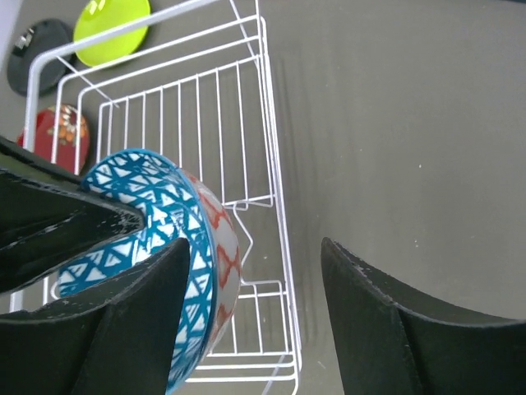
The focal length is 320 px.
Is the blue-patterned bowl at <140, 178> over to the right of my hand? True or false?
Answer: False.
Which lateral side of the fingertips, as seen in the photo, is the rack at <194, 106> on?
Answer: Left.
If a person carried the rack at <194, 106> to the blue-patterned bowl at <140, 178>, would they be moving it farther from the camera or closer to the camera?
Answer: Closer.
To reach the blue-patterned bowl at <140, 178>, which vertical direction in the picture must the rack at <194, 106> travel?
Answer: Down.
